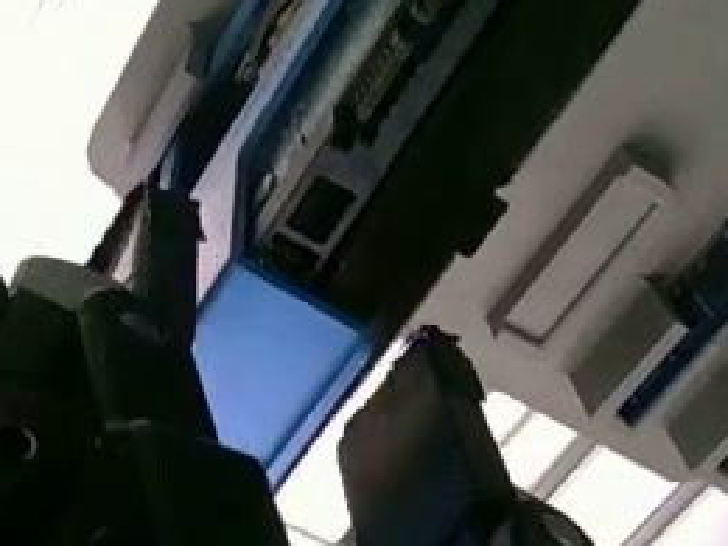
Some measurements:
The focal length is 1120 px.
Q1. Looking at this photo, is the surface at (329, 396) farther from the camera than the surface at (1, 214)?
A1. No

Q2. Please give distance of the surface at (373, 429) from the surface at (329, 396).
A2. 1.3 cm

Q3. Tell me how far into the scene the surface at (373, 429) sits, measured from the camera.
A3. 15.3 cm

